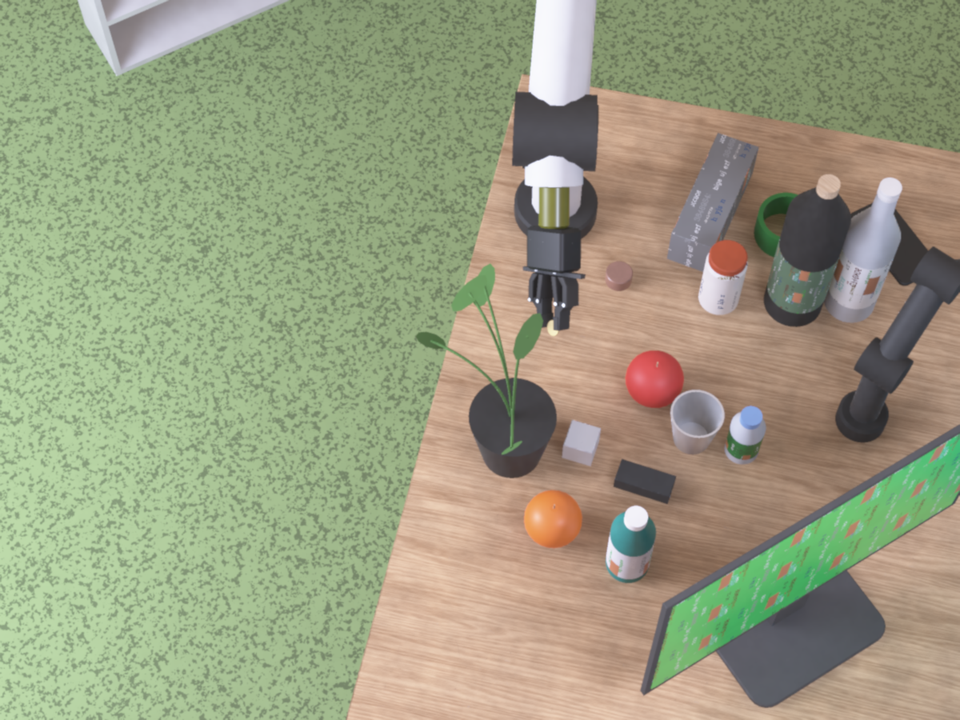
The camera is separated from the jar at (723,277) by 2.46 m.
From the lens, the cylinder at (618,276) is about 2.56 m away.
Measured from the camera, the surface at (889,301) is 2.56 m away.
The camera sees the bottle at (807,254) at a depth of 2.37 m.
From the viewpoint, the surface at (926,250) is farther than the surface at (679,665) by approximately 0.46 m.
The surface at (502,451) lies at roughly 2.32 m from the camera.
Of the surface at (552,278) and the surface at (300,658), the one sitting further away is the surface at (300,658).
